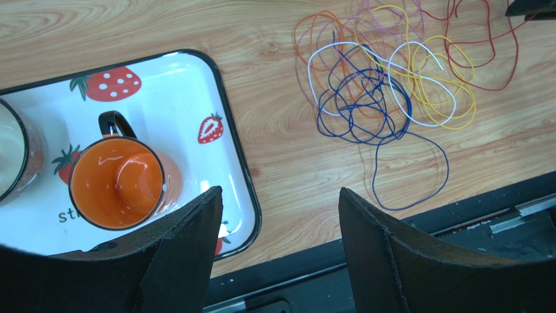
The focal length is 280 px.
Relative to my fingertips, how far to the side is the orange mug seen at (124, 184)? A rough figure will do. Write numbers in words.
left seven inches

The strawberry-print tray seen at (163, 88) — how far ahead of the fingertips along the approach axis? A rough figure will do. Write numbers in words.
nine inches

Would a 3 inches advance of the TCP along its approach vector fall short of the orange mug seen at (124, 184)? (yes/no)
yes

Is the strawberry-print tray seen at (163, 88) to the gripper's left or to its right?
left

